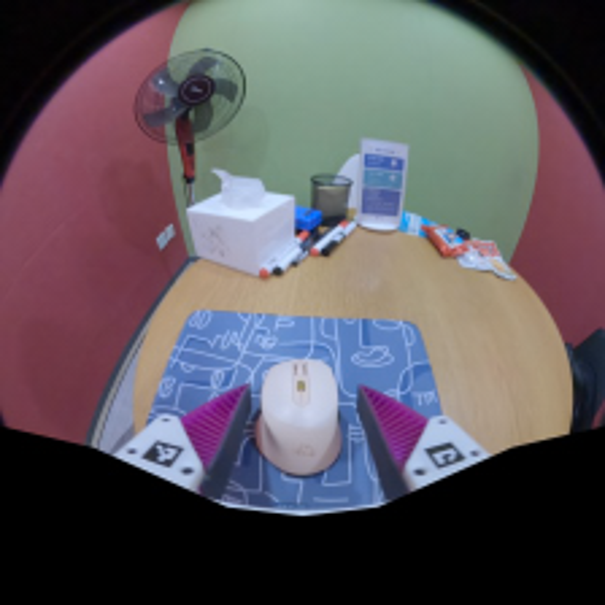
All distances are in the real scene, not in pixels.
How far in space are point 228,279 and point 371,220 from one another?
326mm

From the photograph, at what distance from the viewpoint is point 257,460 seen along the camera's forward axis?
169 mm

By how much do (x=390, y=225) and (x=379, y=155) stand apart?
6.27 inches

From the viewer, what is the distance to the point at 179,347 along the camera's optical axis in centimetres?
25.3

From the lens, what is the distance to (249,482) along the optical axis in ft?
0.499

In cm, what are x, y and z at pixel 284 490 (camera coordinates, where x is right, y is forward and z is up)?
(-1.5, 14.9, -15.7)

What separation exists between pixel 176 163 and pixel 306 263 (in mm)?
1321

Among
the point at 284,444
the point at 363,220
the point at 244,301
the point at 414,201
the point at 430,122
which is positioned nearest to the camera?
the point at 284,444

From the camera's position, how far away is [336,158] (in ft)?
3.439

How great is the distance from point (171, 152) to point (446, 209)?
1.695 meters

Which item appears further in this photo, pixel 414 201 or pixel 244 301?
pixel 414 201

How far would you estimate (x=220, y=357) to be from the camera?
24.7cm

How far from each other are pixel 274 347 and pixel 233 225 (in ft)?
0.599

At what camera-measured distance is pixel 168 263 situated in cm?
138.0

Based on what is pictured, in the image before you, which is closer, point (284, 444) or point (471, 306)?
point (284, 444)

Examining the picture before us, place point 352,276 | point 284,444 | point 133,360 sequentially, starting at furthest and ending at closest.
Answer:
point 133,360
point 352,276
point 284,444

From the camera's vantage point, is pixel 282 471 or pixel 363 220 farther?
pixel 363 220

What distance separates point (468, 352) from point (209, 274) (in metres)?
0.408

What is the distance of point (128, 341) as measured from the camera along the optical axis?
1019 millimetres

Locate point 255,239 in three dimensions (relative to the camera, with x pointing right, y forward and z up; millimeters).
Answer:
(-67, 318, 87)

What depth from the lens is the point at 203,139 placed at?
708 mm

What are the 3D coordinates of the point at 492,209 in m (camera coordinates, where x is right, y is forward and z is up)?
(1.201, 1.025, 0.584)

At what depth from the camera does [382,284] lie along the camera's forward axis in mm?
352
